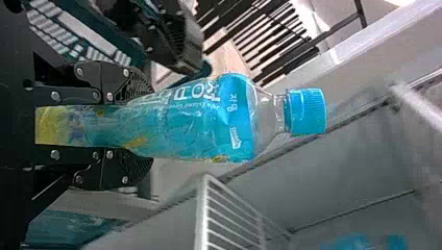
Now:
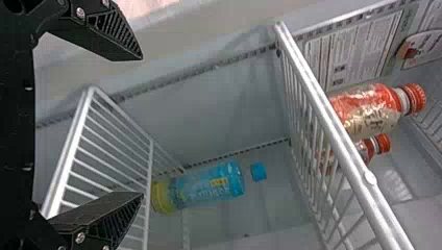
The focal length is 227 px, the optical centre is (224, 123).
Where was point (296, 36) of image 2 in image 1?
[416, 86]
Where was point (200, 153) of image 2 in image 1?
[306, 217]
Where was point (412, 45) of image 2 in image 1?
out of view
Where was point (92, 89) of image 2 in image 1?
[206, 178]
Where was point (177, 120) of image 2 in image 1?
[281, 189]
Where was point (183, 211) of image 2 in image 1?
out of view
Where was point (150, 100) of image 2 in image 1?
[255, 176]
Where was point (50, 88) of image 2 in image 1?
[169, 179]
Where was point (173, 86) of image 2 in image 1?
[277, 160]
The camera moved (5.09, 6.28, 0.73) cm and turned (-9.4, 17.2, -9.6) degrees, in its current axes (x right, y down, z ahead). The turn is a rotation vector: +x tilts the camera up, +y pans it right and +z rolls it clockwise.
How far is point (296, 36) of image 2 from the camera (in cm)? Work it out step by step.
Same point in image 1: (416, 86)
Lens distortion: small
Without the rotation = (416, 86) rotated by (9.4, -17.2, 9.6) degrees = (329, 80)
Shift in y = 80 - 36 = 44 px
Pixels from centre = 80 - 123 = -43 px
Depth = (focal length * move down - pixels from centre * move ahead) / shift = (227 * 6.28 - (-43) * 0.73) / 44 = (1425.56 - (-31.39)) / 44 = 1456.95 / 44 = 33.1 cm
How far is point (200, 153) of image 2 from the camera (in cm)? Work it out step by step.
Same point in image 1: (306, 217)
Lens distortion: small
Without the rotation = (306, 217) rotated by (9.4, -17.2, 9.6) degrees = (221, 178)
Shift in y = 178 - 153 = 25 px
Pixels from centre = 178 - 123 = 55 px
Depth = (focal length * move down - pixels from centre * move ahead) / shift = (227 * 6.28 - 55 * 0.73) / 25 = (1425.56 - 40.15) / 25 = 1385.41 / 25 = 55.4 cm
